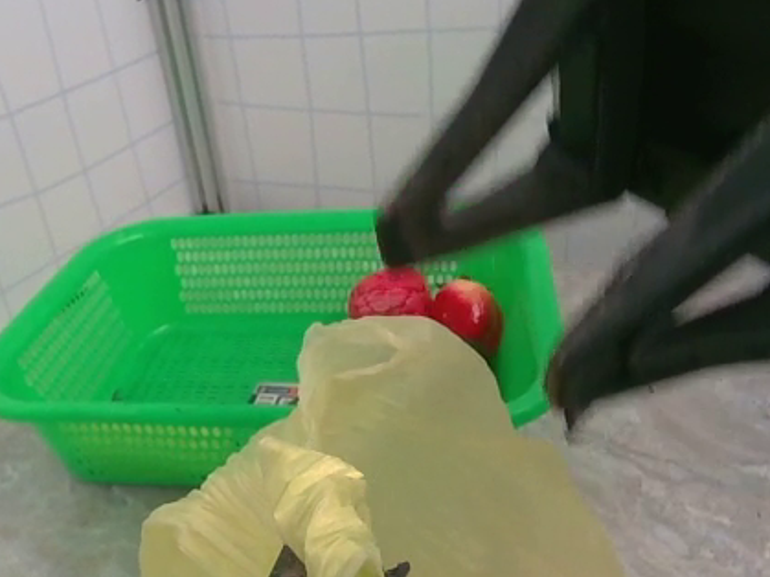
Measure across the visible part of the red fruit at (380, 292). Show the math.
Physical size ≈ 6.0 cm
Edges: (351, 293), (428, 291)
Size in the image = √((428 − 351)² + (293 − 291)²) = 77 px
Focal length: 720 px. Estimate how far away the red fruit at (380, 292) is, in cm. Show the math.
Distance from the camera = focal length × physical size ÷ size in the image = 720 × 6.0 ÷ 77 = 56.1 cm
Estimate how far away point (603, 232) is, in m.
0.73
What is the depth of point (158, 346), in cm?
63.8
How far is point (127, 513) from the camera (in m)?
0.48
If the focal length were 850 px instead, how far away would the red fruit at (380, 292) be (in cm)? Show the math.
Distance from the camera = focal length × physical size ÷ size in the image = 850 × 6.0 ÷ 77 = 66.2 cm
